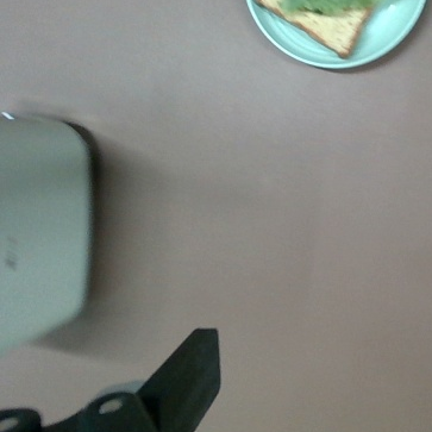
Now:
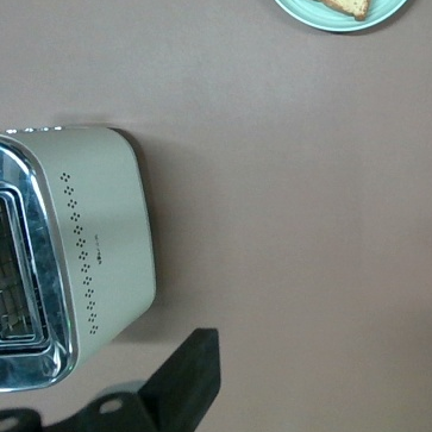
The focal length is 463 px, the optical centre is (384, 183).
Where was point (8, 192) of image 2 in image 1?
out of view
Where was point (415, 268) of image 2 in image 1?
[359, 331]
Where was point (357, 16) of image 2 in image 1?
[339, 53]
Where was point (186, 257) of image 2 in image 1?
[122, 271]
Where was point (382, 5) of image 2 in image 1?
[369, 46]
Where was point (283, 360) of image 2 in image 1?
hidden
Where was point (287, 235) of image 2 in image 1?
[230, 268]
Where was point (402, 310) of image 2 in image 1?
[338, 373]
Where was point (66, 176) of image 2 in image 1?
out of view
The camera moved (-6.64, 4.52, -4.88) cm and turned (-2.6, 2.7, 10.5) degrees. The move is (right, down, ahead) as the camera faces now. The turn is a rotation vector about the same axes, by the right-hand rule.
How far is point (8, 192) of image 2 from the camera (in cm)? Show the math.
Same point in image 1: out of view, so can't triangulate
Depth by eye ≈ 41.3 cm
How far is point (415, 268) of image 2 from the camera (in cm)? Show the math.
Same point in image 1: (359, 331)
Lens distortion: small
Without the rotation = (359, 331) rotated by (2.6, -2.7, -10.5) degrees = (363, 313)
Parallax in x = 363 - 415 = -52 px
Pixels from centre = 363 - 384 = -21 px
Depth = (focal length · move right - pixels from centre · move ahead) / parallax = (463 · (-6.64) - (-21) · (-4.88)) / (-52) = (-3074.32 - 102.48) / (-52) = -3176.8 / (-52) = 61.1 cm
